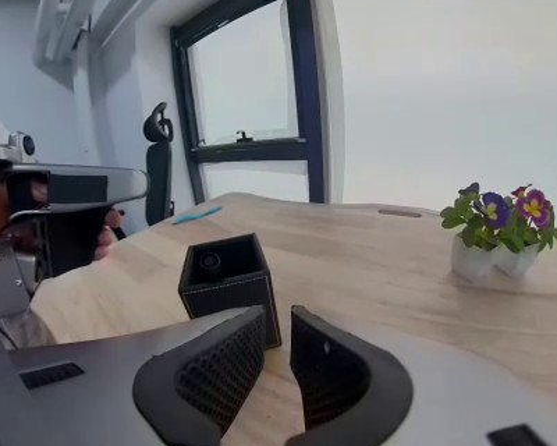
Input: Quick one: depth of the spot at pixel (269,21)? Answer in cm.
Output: The camera is 75.3 cm from the spot at pixel (269,21).
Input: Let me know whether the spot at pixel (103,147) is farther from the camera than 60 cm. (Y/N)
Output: Y
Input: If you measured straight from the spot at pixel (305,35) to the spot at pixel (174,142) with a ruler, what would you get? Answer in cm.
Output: roughly 99.6 cm
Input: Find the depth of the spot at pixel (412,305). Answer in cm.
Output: I'd say 26.2 cm.
